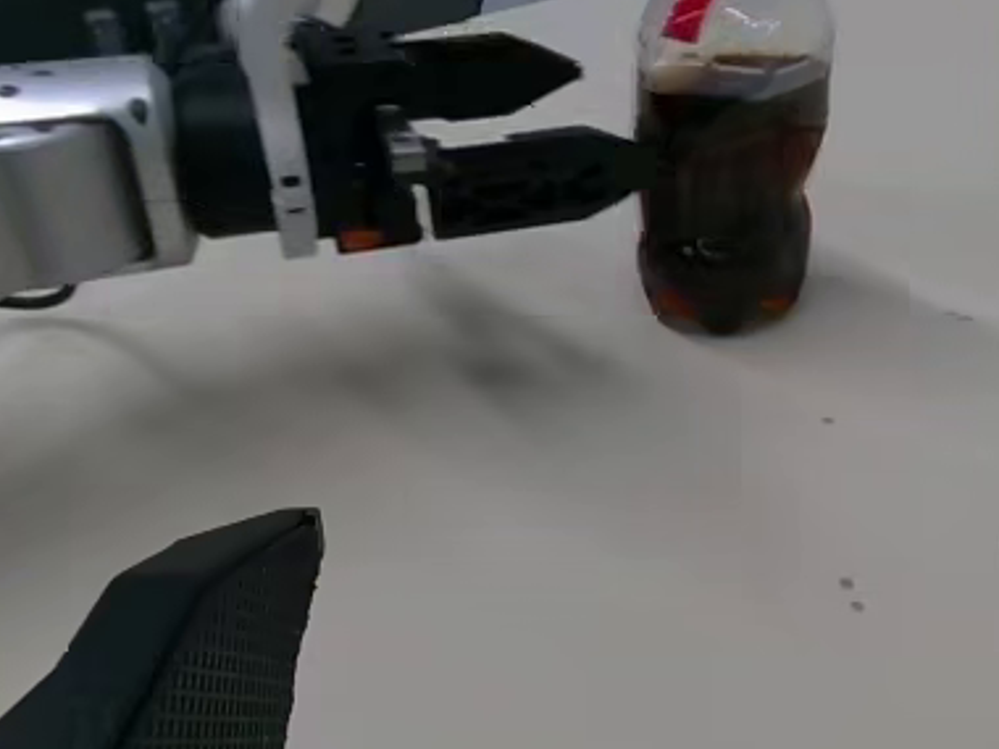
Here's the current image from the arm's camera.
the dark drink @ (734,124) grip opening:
0.053 meters
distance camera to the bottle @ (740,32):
0.308 meters
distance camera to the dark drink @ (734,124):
0.316 meters
